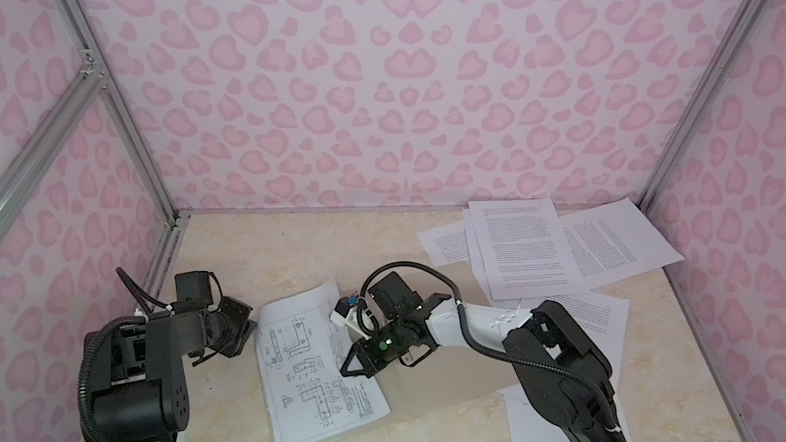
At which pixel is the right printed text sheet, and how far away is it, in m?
(611, 242), 1.170 m
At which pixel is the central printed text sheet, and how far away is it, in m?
(525, 251), 1.151 m
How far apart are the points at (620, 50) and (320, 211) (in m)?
0.739
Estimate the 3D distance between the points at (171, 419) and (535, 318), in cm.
43.7
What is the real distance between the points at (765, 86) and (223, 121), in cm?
104.4
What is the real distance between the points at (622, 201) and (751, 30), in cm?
44.9
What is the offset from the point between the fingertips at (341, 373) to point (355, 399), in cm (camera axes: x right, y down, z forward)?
2.6, 4.1, -2.2
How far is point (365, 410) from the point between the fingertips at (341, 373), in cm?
8.3
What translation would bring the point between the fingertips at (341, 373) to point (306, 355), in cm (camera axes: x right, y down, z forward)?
-7.2, -2.8, 3.1
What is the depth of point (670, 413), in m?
0.898
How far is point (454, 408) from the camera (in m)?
0.909
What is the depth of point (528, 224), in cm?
120.2
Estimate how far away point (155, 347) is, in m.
0.538
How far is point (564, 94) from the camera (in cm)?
103.1
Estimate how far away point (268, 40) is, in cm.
94.4
